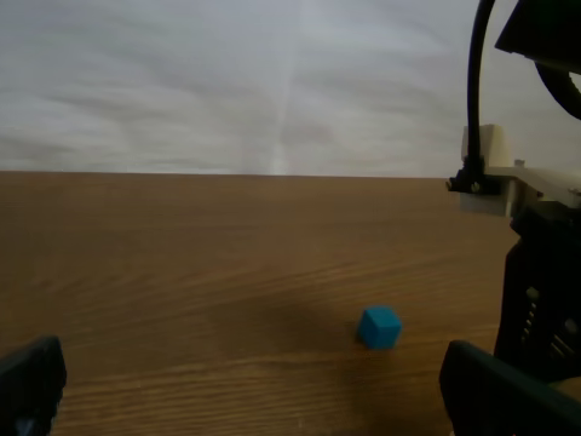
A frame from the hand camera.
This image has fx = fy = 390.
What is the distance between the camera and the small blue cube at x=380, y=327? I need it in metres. 0.359
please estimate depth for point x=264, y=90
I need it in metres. 0.614
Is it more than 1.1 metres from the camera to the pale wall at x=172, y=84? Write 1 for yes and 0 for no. 0
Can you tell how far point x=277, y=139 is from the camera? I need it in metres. 0.667
